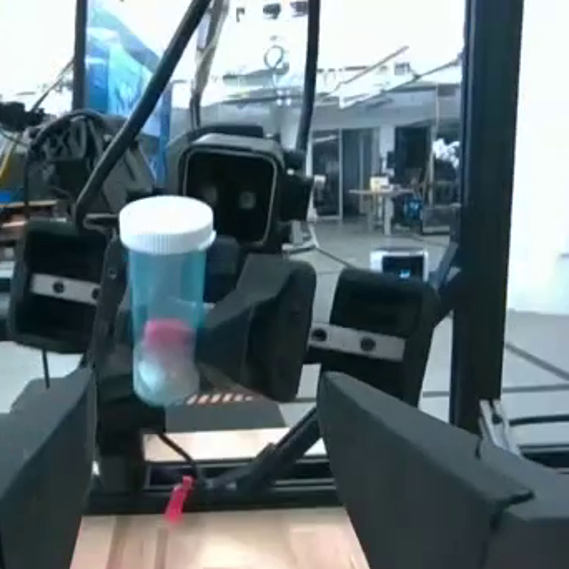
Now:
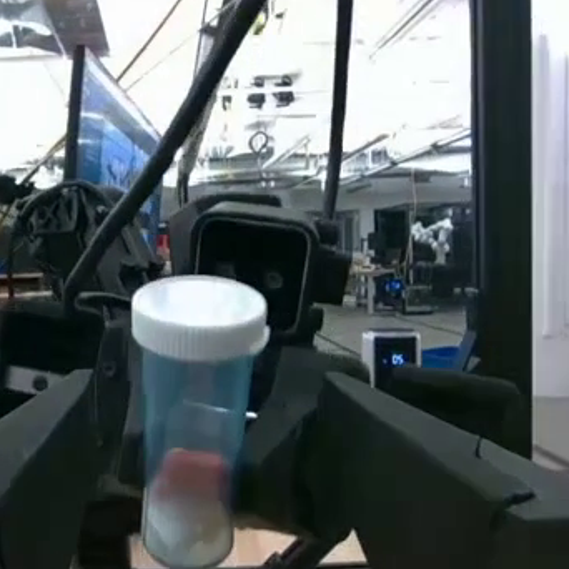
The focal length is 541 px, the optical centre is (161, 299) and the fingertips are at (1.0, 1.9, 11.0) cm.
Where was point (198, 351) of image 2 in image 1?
[164, 248]
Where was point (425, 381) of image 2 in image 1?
[354, 279]
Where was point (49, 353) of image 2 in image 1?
[65, 264]
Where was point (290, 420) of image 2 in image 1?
[245, 304]
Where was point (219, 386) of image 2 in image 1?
[184, 274]
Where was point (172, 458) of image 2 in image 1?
[151, 326]
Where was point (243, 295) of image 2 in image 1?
[198, 208]
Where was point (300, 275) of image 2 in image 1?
[268, 196]
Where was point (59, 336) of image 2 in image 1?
[72, 251]
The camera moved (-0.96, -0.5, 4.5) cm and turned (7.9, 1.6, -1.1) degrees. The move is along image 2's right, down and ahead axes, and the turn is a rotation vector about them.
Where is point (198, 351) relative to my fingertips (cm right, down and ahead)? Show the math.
Match in image 1: (164, 248)
Lens distortion: small
With the camera's turn undone = (164, 248) rotated by (-7.9, -1.6, 1.1) degrees = (149, 323)
Shift in x = 149 - 198 = -49 px
Pixels from centre = 149 - 161 = -12 px
Depth = (focal length * move right - pixels from centre * move ahead) / shift = (541 * (-0.96) - (-12) * 4.5) / (-49) = (-519.36 - (-54)) / (-49) = -465.36 / (-49) = 9.5 cm
Right of the camera = (x - centre x) * depth / focal length = (198 - 161) * 9.5 / 541 = 0.6 cm
Down from the camera = (y - centre y) * depth / focal length = (351 - 299) * 9.5 / 541 = 0.9 cm
Offset = (right, down, depth) - fingertips = (0.6, 0.9, 9.5) - (1.0, 1.9, 11.0) = (-0.4, -1.0, -1.5) cm
Would the fingertips close on that exact spot? maybe
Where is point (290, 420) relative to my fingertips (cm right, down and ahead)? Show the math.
Match in image 1: (245, 304)
Lens distortion: small
With the camera's turn undone = (245, 304) rotated by (-7.9, -1.6, 1.1) degrees = (230, 380)
Shift in x = 230 - 290 = -60 px
Pixels from centre = 230 - 161 = 69 px
Depth = (focal length * move right - pixels from centre * move ahead) / shift = (541 * (-0.96) - 69 * 4.5) / (-60) = (-519.36 - 310.5) / (-60) = -829.86 / (-60) = 13.8 cm
Right of the camera = (x - centre x) * depth / focal length = (290 - 161) * 13.8 / 541 = 3.3 cm
Down from the camera = (y - centre y) * depth / focal length = (420 - 299) * 13.8 / 541 = 3.1 cm
Offset = (right, down, depth) - fingertips = (3.3, 3.1, 13.8) - (1.0, 1.9, 11.0) = (2.3, 1.2, 2.8) cm
Would the fingertips close on that exact spot? no
